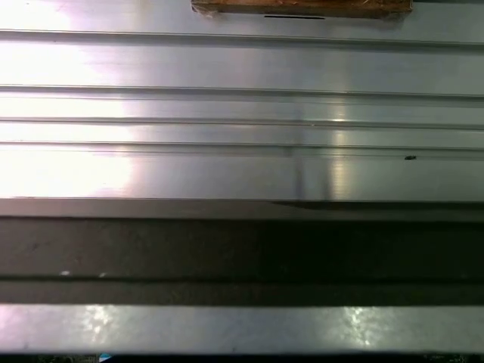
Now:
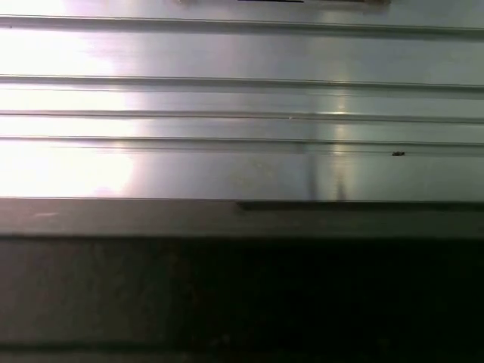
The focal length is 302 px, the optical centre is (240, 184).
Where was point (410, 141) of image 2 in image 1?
[421, 146]
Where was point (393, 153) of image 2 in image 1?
[405, 157]
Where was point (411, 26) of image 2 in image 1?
[422, 41]
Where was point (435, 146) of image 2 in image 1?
[444, 150]
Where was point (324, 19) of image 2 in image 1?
[343, 34]
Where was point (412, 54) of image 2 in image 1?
[423, 67]
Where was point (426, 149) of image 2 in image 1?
[436, 153]
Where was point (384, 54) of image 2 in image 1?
[398, 67]
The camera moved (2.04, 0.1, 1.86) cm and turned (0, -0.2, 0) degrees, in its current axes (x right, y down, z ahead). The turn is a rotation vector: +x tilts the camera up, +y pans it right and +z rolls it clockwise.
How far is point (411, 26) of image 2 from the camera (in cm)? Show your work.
Same point in image 1: (422, 41)
Lens distortion: small
Without the rotation = (422, 41) rotated by (0, 0.2, 0) degrees = (423, 41)
Disparity in y = 41 - 26 = 15 px
Pixels from centre = 41 - 184 = -143 px
Depth = (focal length * move down - pixels from centre * move ahead) / disparity = (302 * 0.1 - (-143) * 1.86) / 15 = (30.2 - (-265.98)) / 15 = 296.18 / 15 = 19.7 cm
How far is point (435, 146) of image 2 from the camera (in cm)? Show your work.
Same point in image 1: (444, 150)
Lens distortion: small
Without the rotation = (444, 150) rotated by (0, 0.2, 0) degrees = (446, 150)
Disparity in x = 446 - 435 = 11 px
Pixels from centre = 446 - 240 = 206 px
Depth = (focal length * move right - pixels from centre * move ahead) / disparity = (302 * 2.04 - 206 * 1.86) / 11 = (616.08 - 383.16) / 11 = 232.92 / 11 = 21.2 cm
